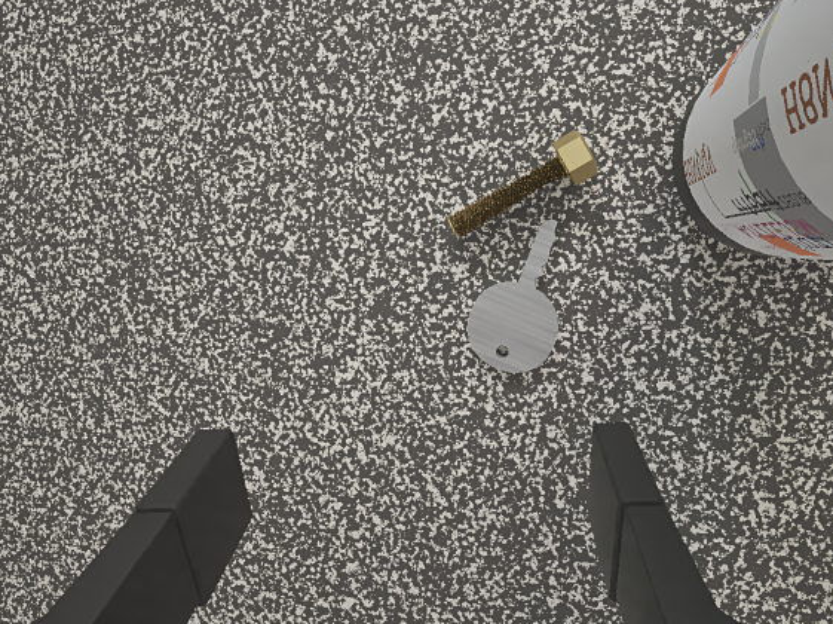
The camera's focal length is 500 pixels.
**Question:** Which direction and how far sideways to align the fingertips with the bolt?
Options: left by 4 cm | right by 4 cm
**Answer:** right by 4 cm

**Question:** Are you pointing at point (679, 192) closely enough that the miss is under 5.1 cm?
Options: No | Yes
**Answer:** No

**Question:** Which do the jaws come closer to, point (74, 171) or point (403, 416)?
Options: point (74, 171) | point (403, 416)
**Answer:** point (403, 416)

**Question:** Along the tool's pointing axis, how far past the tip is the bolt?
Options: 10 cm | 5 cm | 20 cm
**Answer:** 5 cm

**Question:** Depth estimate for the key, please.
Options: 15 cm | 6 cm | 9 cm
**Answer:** 15 cm

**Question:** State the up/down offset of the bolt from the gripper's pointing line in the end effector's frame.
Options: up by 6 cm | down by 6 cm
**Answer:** up by 6 cm

